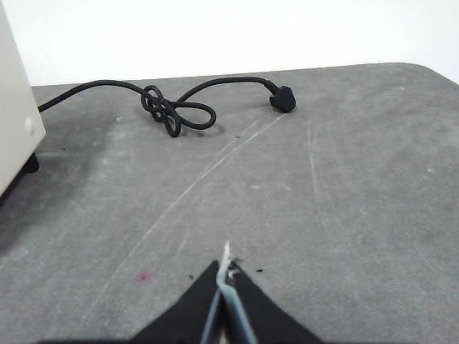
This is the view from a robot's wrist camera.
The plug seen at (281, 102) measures 3.5cm across.
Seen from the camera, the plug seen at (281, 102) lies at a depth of 53.5cm.
